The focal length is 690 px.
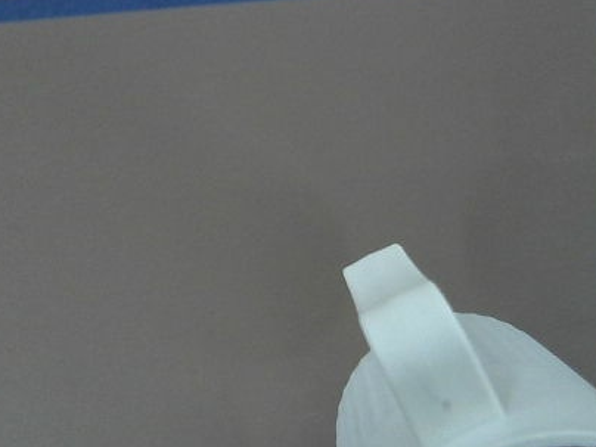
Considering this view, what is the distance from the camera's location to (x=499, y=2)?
0.949 feet

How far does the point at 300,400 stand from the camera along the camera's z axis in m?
0.308

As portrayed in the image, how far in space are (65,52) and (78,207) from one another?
65 mm

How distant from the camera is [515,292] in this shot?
0.306 m

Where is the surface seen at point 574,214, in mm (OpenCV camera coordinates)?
(123, -4, 303)

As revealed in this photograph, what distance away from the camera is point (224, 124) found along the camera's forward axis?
11.46 inches

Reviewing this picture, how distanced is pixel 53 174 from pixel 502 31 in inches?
7.88

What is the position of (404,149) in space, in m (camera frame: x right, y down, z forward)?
(0.046, -0.032, 0.296)

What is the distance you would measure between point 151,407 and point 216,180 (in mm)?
104

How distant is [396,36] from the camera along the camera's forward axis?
28.9 centimetres

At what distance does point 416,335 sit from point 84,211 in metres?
0.177

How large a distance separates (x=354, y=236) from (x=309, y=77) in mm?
71

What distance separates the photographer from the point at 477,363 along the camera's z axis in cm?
16.4

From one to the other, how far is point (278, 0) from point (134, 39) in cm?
6.2

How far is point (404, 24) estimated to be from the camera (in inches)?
11.37

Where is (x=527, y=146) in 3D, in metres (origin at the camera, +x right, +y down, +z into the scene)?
(0.100, -0.034, 0.298)

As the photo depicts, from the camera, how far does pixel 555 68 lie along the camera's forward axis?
29.4cm

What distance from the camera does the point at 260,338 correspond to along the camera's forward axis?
11.96 inches
